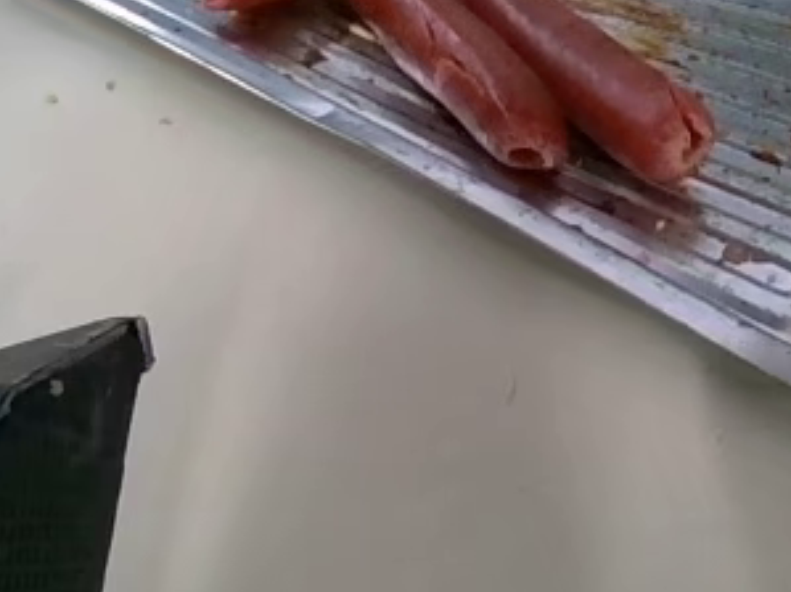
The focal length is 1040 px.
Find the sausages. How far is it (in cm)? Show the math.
Pixel: (477, 33)
Endpoints: (417, 83), (481, 19)
Size in the image = √((481 − 417)² + (83 − 19)²) = 91 px
Real size ≈ 1.7 cm
Depth = focal length × real size ÷ size in the image = 1040 × 1.7 ÷ 91 = 19.4 cm
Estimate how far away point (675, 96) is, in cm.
17.3
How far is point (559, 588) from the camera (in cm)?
12.7
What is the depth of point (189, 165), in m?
0.20
